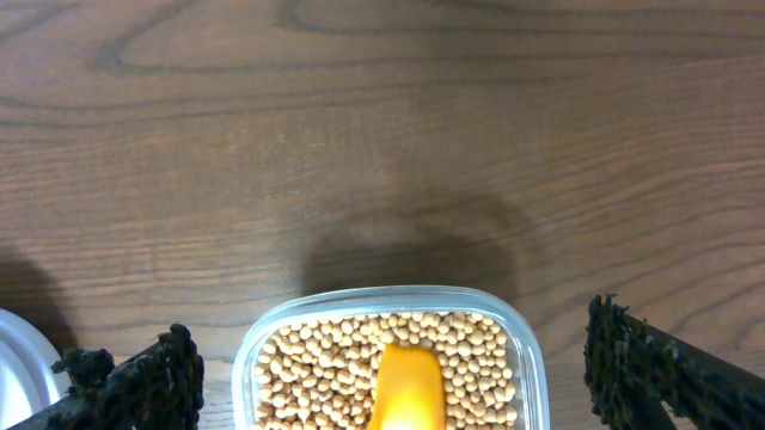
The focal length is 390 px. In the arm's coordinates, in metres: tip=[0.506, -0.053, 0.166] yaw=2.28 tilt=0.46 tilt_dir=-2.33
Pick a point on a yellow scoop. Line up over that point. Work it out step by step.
Yellow scoop: pixel (410, 387)
Where the gripper would land: (389, 285)
Offset right in the image ≈ 0.011 m
Offset up in the image ≈ -0.048 m
Image right, in the arm's axes = (cos(yaw), sin(yaw)) = (cos(2.28), sin(2.28)) = (-0.651, 0.759)
Image up, in the arm's axes = (-sin(yaw), cos(yaw)) = (-0.759, -0.651)
Move = offset right × image right + offset up × image up = 0.011 × (-0.651, 0.759) + (-0.048) × (-0.759, -0.651) = (0.029, 0.040) m
Target = tip + move = (0.506, -0.053) + (0.029, 0.040) = (0.535, -0.013) m
Distance to move = √(0.029² + 0.040²) = 0.049 m
Lined up before moving (within 0.02 m)? 0.049 ≥ 0.02, so no
